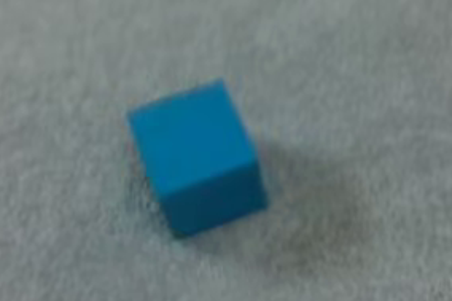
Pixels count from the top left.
Set the gripper width for the blue cube: how wide is it in centimetres? Number only.
3.8
If I'm looking through this camera, how far away is the blue cube in centimetres? Number only.
33.3
